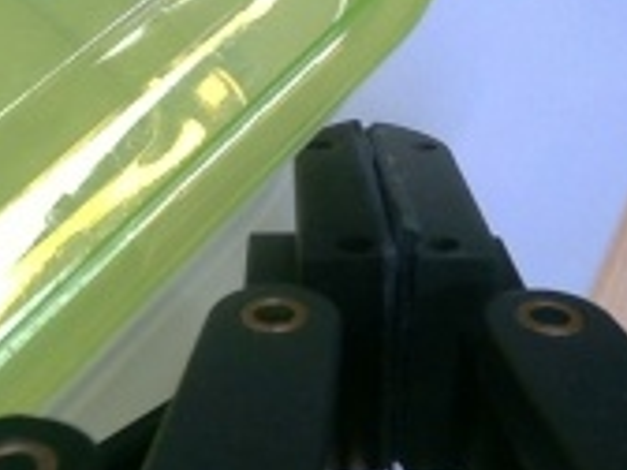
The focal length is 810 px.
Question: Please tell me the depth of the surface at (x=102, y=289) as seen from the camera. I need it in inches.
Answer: About 4.9 inches.

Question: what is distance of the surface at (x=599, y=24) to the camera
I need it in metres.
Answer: About 0.174 metres.

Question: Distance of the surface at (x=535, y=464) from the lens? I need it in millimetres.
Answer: About 65 millimetres.

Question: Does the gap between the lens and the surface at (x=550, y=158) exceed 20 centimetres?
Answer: No.

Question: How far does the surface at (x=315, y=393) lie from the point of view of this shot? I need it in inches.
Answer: About 2.6 inches.

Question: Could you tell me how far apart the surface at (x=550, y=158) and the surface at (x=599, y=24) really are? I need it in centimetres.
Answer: About 3.7 centimetres.

